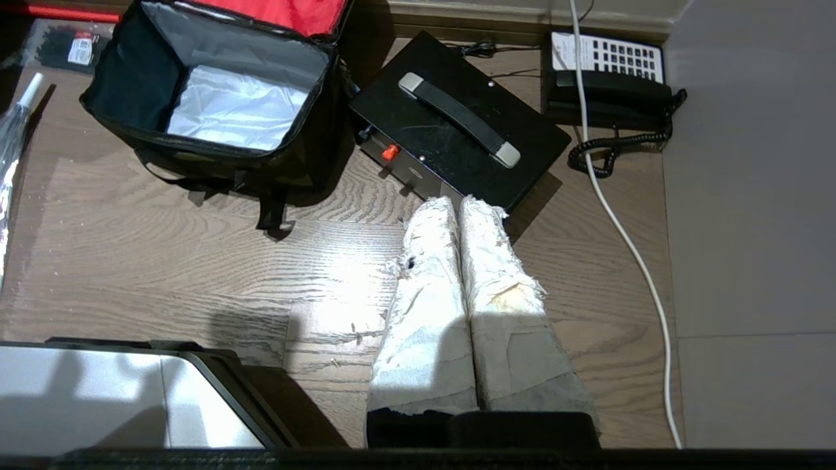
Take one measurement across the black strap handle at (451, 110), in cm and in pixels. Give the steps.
True size ≈ 20.2 cm
Edge pixels: (403, 75), (518, 161)
Apparent size = √((518 − 403)² + (161 − 75)²) = 144 px
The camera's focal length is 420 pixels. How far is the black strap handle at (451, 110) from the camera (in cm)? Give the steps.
Distance = focal length × true size / apparent size = 420 × 20.2 / 144 = 58.9 cm
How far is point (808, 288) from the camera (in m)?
0.449
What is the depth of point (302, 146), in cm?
58.6
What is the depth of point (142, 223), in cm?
69.1
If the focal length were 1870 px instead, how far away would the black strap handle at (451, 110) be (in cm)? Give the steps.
Distance = focal length × true size / apparent size = 1870 × 20.2 / 144 = 262.3 cm
